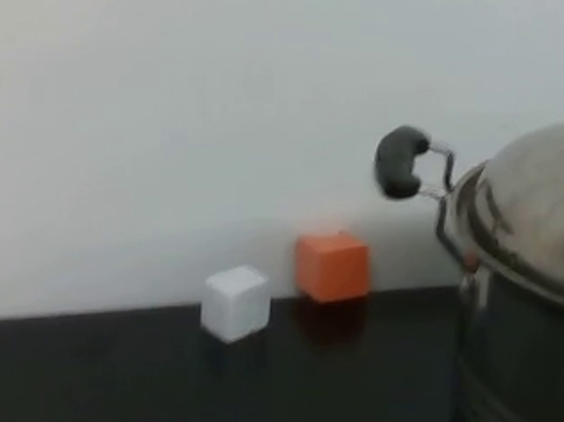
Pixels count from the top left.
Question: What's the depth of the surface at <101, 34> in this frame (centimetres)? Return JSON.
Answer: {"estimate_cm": 61.5}

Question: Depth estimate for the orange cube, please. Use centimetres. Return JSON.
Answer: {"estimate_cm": 69.1}

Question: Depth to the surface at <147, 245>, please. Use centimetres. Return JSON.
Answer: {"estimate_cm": 67.6}

